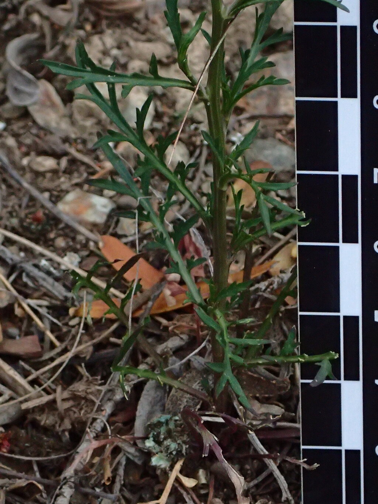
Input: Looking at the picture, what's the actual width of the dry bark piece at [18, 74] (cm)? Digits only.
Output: 0.6
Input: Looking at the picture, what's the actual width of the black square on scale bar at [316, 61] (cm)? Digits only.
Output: 0.6
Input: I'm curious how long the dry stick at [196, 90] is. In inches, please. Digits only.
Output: 0.8
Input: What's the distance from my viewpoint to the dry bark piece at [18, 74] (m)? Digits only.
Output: 0.156
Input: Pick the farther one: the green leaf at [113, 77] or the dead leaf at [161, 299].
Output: dead leaf
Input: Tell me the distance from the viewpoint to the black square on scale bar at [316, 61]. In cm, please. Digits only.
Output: 11.5
